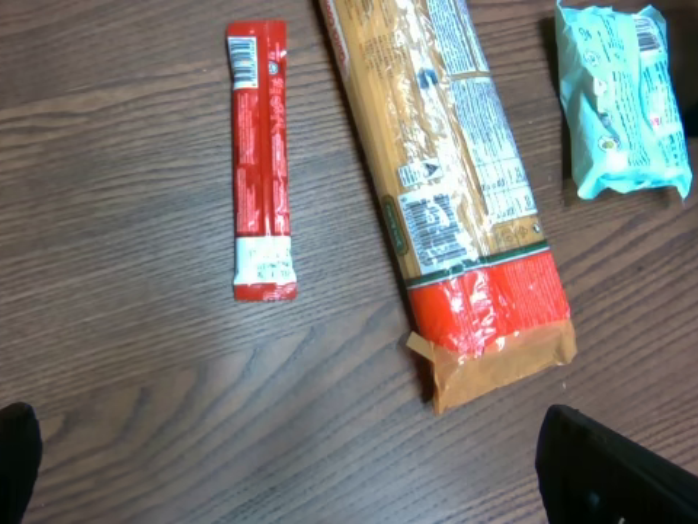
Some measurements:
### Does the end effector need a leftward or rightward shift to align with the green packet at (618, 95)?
From what I can see, right.

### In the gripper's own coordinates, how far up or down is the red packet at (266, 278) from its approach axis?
The gripper should go 2 inches down.

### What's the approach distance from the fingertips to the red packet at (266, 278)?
Around 6 inches to go.

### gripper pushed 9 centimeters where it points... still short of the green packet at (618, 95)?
Yes

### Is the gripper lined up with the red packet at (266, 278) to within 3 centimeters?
No

